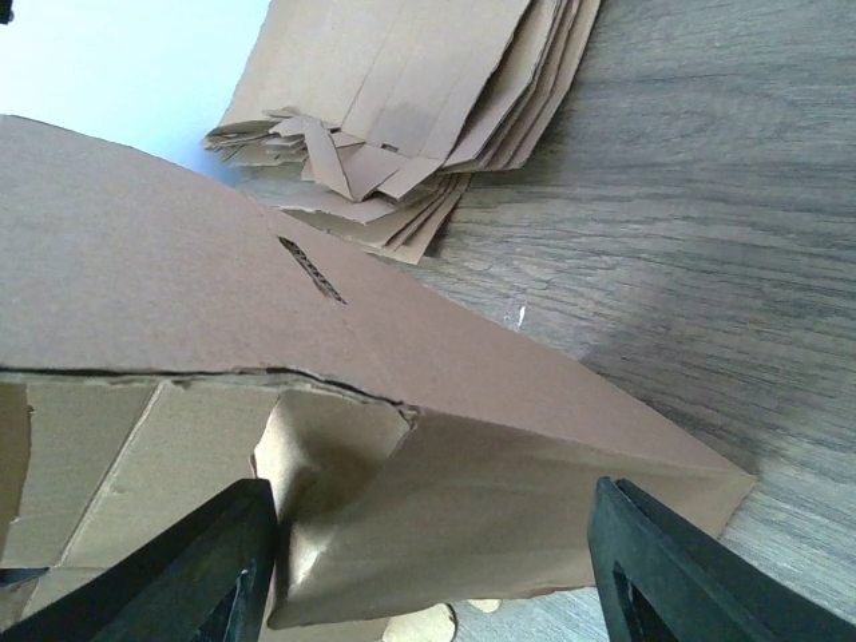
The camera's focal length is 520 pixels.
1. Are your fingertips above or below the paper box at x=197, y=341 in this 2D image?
Below
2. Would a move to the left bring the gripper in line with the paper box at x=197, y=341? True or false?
True
